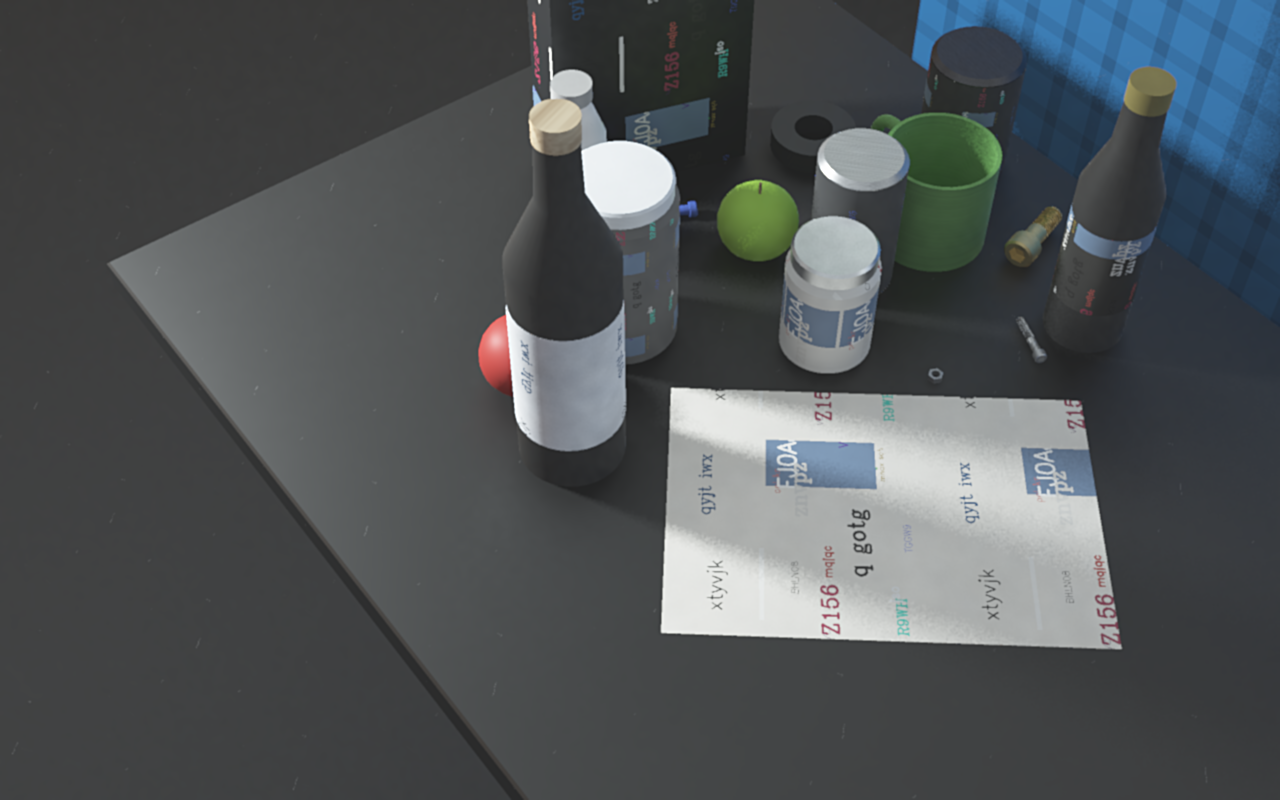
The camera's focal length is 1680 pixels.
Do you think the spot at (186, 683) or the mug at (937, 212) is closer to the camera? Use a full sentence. Of the spot at (186, 683) and the mug at (937, 212), the lower depth value goes to the mug at (937, 212).
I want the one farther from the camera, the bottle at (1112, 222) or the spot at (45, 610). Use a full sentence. Of the pair the bottle at (1112, 222) and the spot at (45, 610), the one farther out is the spot at (45, 610).
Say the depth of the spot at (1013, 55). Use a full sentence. In this image, the depth of the spot at (1013, 55) is roughly 1.31m.
